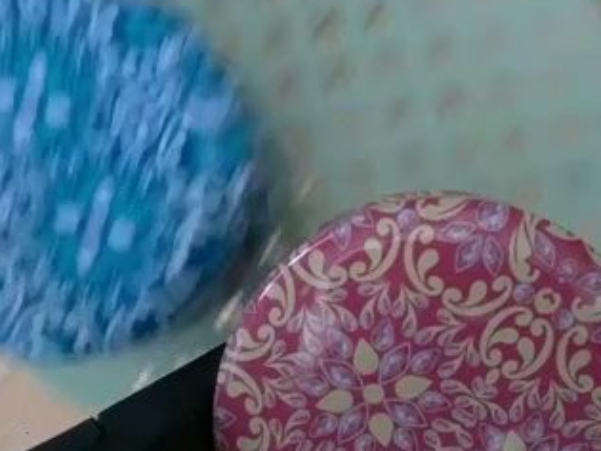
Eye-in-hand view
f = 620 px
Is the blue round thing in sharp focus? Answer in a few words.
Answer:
No, it's blurry.
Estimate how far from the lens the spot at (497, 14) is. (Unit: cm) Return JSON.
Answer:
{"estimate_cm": 13.7}
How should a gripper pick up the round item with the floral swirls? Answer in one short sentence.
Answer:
Grip it gently by its rim, since its glossy surface may be slippery.
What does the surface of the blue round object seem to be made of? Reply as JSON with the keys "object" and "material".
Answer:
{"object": "blue round object", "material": "unclear, too blurry to tell"}
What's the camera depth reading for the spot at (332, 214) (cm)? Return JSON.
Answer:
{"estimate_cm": 13.8}
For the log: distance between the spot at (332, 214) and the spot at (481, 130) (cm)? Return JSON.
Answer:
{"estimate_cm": 3.8}
